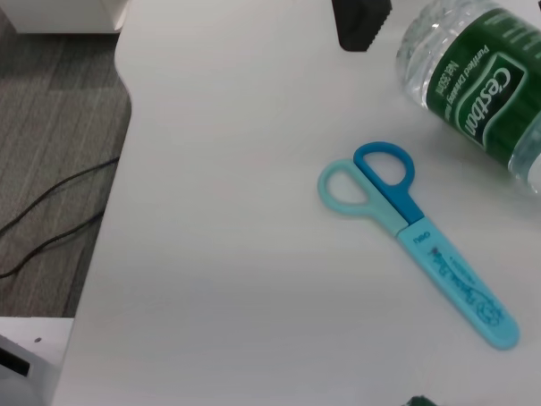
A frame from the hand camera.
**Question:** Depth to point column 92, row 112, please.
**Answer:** I'd say 143.1 cm.

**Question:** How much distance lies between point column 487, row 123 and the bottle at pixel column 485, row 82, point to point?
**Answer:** It comes to 1.9 cm.

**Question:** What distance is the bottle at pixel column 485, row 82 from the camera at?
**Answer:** The bottle at pixel column 485, row 82 sits about 24.6 cm away.

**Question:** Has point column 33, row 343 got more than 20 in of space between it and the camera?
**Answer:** Yes.

